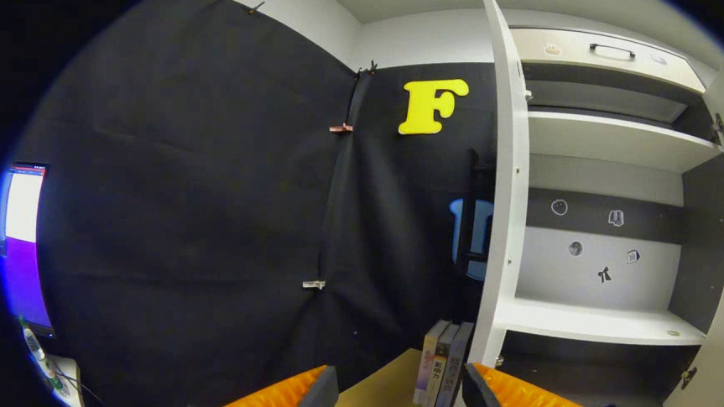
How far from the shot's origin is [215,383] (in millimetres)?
600

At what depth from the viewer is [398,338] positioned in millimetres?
946

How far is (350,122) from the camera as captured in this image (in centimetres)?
114.7

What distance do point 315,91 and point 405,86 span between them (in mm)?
399

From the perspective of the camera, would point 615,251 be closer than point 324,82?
Yes

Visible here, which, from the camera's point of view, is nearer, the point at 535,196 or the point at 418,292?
the point at 535,196

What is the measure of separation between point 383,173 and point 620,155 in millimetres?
838

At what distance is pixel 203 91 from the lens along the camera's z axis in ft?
2.04

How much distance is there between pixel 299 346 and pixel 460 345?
2.372 feet

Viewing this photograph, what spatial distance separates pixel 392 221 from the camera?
3.341 feet

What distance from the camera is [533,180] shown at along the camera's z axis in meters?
0.62

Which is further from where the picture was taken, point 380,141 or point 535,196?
point 380,141

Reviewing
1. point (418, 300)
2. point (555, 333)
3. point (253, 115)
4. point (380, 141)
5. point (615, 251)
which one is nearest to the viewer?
point (555, 333)

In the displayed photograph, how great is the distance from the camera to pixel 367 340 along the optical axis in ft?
3.28

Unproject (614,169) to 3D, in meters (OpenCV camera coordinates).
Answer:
(0.666, -0.146, 0.481)

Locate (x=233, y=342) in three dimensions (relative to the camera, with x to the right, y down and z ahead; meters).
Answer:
(-0.448, 0.492, 0.702)

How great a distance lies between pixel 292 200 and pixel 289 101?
1.355 ft

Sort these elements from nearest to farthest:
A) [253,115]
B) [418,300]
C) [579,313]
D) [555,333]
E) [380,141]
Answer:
[555,333] < [579,313] < [253,115] < [418,300] < [380,141]

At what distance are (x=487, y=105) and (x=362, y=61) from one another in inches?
29.08

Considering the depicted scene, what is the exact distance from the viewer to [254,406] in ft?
0.25

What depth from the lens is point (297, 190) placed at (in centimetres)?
95.6

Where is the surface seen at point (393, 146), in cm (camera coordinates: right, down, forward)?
(12.4, -26.8, 107.2)

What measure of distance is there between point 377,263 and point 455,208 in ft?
1.27
